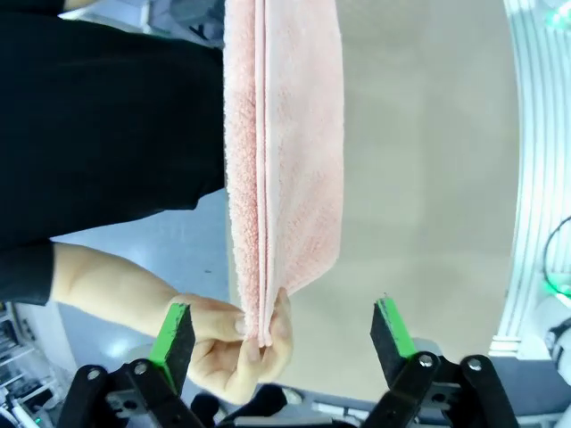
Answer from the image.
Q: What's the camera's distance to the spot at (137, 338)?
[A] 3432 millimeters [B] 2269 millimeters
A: [B] 2269 millimeters
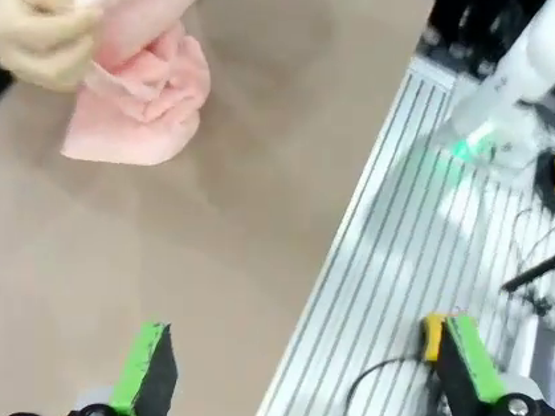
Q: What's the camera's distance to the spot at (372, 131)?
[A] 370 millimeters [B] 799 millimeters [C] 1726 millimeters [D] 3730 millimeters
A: [B] 799 millimeters
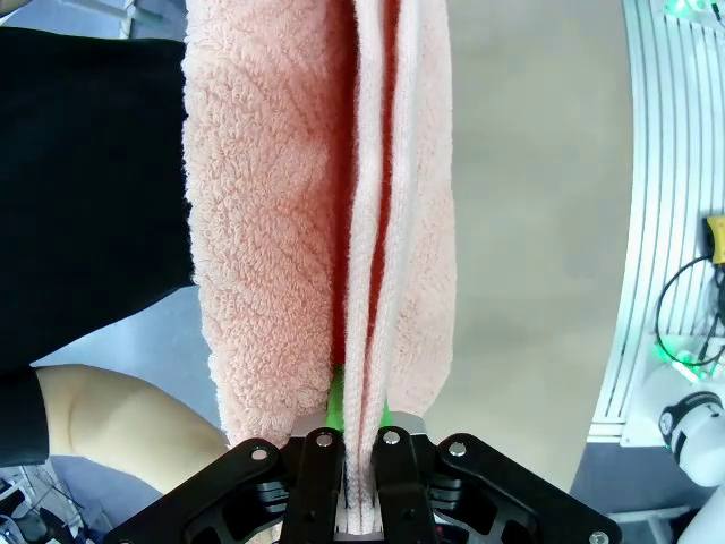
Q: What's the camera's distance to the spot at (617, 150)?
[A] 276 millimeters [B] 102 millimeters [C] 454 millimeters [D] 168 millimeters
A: [C] 454 millimeters
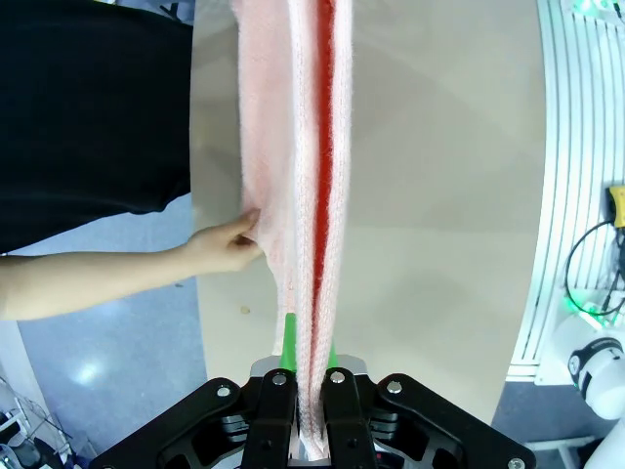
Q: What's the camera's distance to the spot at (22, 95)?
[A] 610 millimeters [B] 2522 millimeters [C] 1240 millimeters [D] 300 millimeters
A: [D] 300 millimeters
